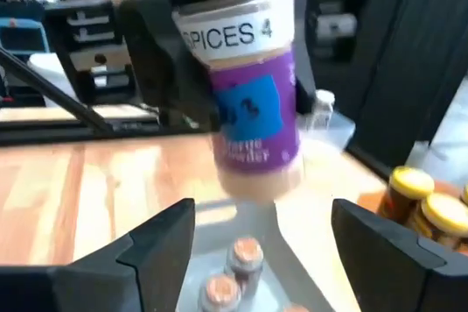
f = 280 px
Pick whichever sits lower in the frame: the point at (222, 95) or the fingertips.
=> The fingertips are lower in the frame.
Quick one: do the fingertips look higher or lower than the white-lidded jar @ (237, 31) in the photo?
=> The fingertips are lower in the photo.
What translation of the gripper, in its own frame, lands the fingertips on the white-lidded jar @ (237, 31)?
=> Shift 0.4 inches left, 2.4 inches up and 0.2 inches forward.
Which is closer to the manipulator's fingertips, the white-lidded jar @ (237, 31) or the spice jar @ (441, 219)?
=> It's the white-lidded jar.
